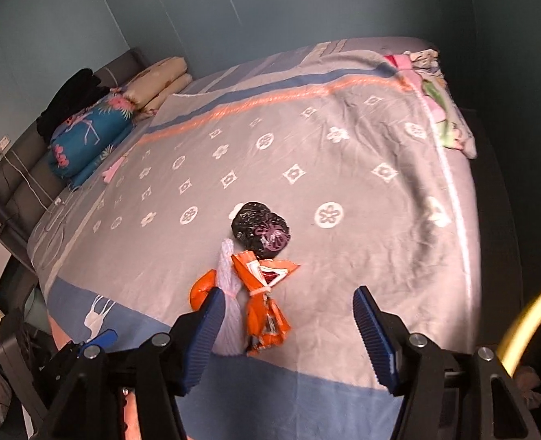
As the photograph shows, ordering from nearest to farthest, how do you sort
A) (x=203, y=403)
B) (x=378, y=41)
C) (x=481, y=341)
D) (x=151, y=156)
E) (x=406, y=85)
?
(x=481, y=341)
(x=203, y=403)
(x=406, y=85)
(x=151, y=156)
(x=378, y=41)

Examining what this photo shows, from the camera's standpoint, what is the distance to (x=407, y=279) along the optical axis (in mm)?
244

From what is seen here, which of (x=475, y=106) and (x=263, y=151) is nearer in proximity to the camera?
(x=263, y=151)

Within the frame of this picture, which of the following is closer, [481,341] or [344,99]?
[481,341]

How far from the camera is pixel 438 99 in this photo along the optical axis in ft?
1.43

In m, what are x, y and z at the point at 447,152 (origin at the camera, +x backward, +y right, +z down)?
(-0.347, 0.306, -0.123)

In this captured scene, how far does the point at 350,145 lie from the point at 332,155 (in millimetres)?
37

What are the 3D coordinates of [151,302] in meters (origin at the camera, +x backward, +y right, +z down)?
(-0.384, -0.208, 0.140)

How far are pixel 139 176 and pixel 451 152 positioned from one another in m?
0.85

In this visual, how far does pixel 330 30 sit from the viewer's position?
1168mm

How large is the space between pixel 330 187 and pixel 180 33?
6.613ft

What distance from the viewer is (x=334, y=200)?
1.223 feet

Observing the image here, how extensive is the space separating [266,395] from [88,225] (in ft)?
2.85

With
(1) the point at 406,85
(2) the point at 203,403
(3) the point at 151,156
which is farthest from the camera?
(3) the point at 151,156

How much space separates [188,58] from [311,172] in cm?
195.4

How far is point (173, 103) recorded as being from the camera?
1017mm

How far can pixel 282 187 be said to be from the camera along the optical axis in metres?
0.44

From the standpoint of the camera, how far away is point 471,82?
3.098 feet

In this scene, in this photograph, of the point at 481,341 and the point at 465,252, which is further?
the point at 465,252

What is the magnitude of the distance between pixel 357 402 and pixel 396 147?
0.37m

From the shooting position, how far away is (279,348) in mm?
256

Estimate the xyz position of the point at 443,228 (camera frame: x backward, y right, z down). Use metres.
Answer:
(-0.255, 0.211, 0.009)

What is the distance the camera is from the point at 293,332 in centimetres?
26.5
